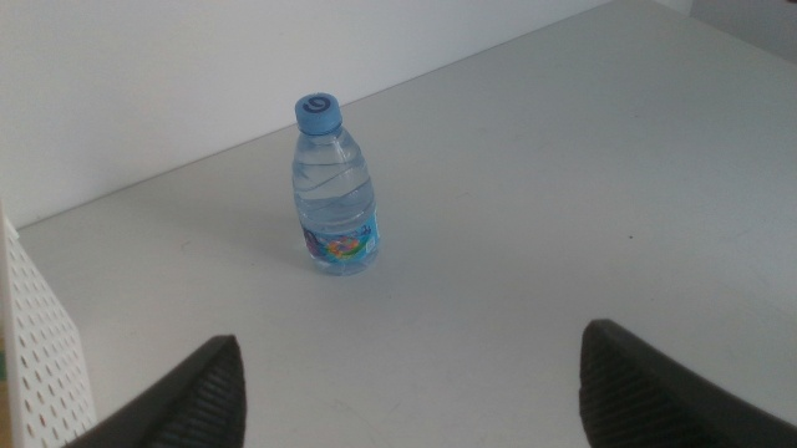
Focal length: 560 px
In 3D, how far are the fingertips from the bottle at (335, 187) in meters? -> 0.303
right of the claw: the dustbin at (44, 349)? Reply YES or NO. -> NO
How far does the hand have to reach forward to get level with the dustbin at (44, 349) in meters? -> 0.231
